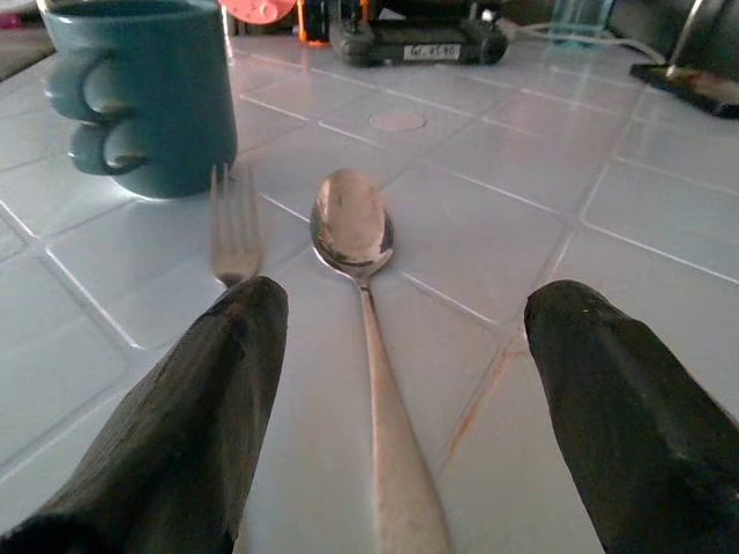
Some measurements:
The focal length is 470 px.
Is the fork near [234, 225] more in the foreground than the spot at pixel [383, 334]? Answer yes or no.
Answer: No
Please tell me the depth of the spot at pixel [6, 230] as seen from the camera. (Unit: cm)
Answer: 23.6 cm
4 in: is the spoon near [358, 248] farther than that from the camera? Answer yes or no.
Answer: Yes
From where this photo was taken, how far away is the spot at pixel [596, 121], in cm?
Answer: 38.8 cm
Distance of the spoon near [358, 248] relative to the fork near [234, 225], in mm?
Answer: 69 mm
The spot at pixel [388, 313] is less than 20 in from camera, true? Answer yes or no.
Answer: Yes
